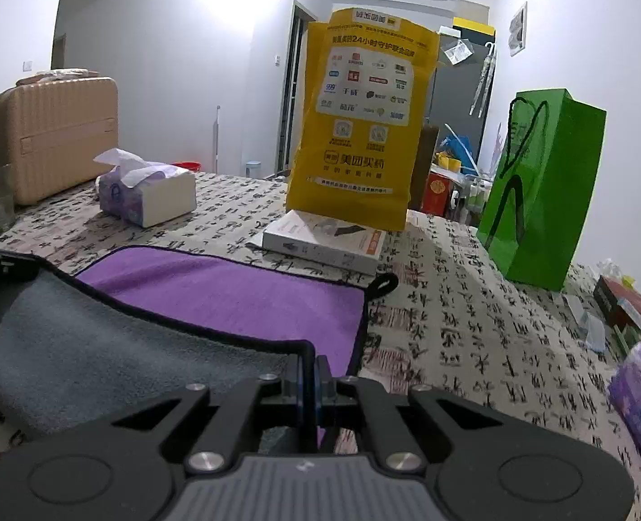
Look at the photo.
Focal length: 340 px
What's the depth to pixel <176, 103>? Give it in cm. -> 268.6
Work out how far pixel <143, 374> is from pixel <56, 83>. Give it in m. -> 0.615
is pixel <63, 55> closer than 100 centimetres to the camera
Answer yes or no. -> no
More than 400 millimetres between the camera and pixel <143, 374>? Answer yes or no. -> no
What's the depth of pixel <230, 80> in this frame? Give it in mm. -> 2514
